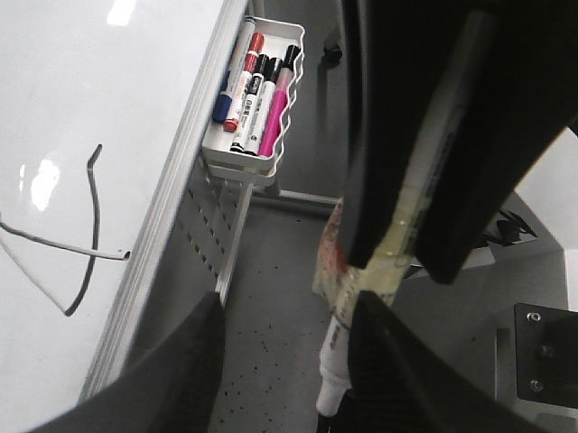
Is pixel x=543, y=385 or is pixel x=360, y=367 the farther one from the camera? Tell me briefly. Given pixel x=543, y=385 and pixel x=360, y=367, the farther one from the lens is pixel x=543, y=385.
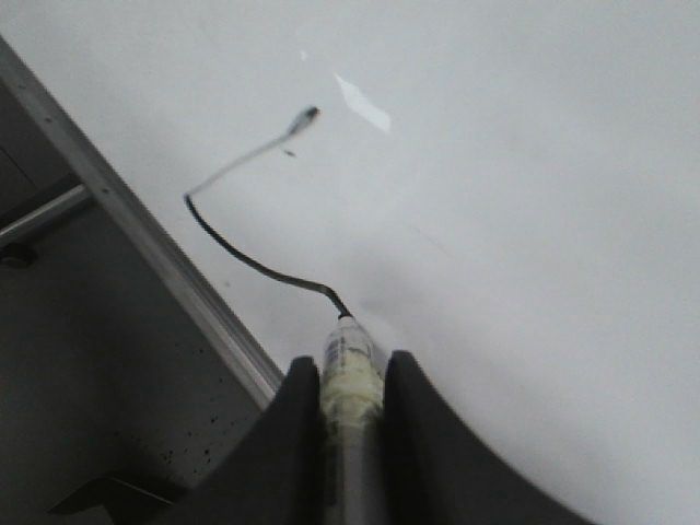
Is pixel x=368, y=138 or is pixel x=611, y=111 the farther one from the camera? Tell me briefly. Given pixel x=368, y=138 and pixel x=611, y=111, the farther one from the lens is pixel x=368, y=138.
